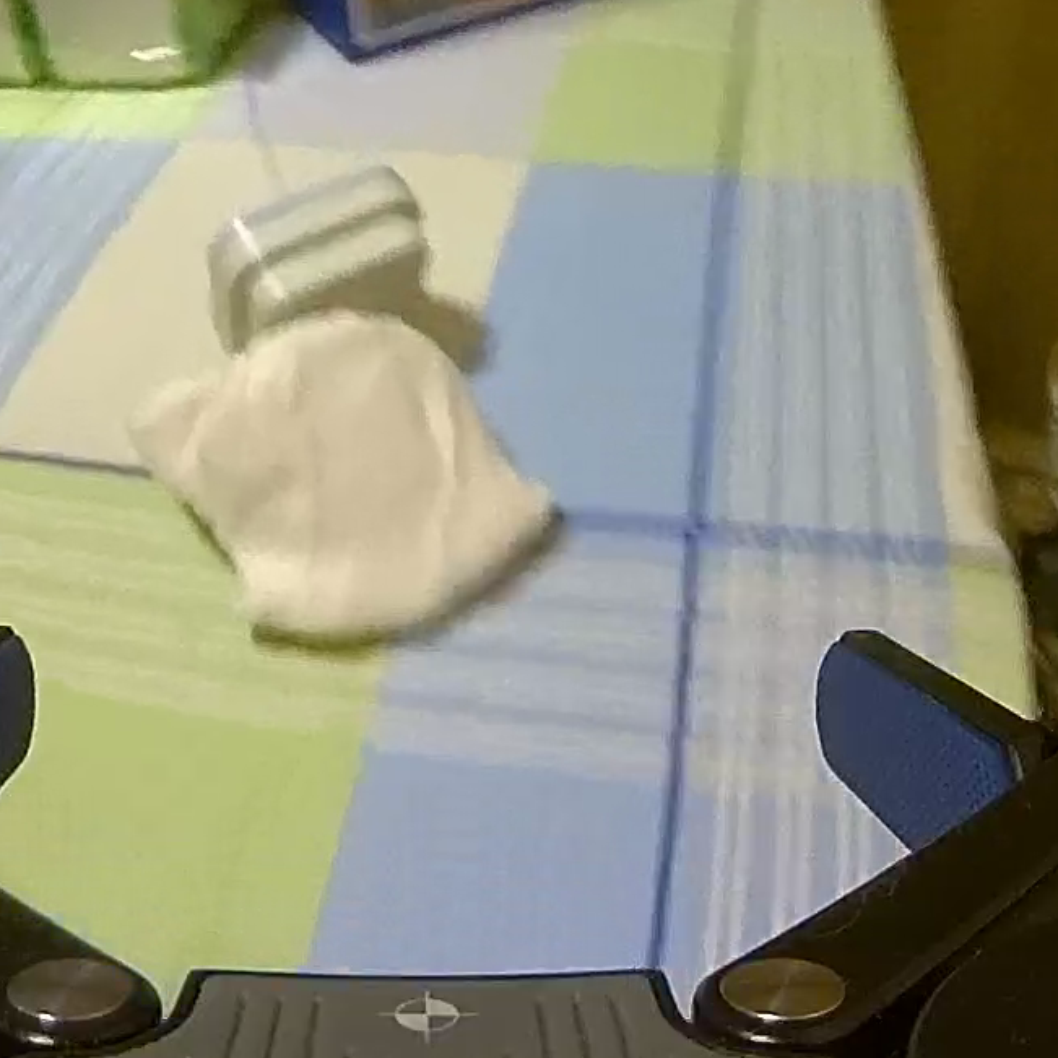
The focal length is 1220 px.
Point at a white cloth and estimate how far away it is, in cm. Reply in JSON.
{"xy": [342, 467], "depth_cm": 30.6}
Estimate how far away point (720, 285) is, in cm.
40.3
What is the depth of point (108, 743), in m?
0.29
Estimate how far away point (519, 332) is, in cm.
39.4
